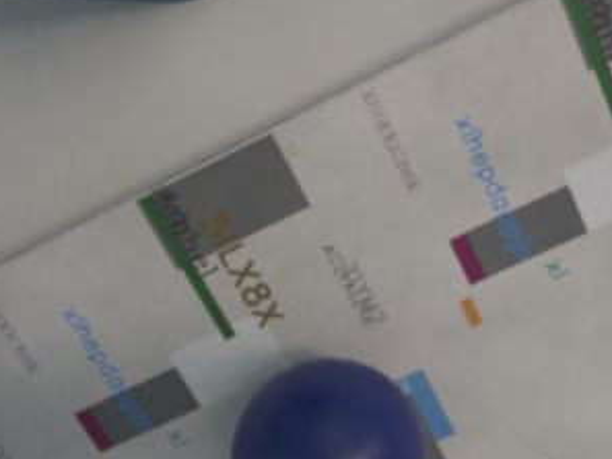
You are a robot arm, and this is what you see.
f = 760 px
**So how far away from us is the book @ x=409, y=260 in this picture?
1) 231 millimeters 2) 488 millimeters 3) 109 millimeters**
1

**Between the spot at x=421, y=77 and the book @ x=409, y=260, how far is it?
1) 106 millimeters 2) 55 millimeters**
2

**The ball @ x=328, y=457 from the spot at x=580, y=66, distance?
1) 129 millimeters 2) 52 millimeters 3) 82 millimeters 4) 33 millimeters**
1

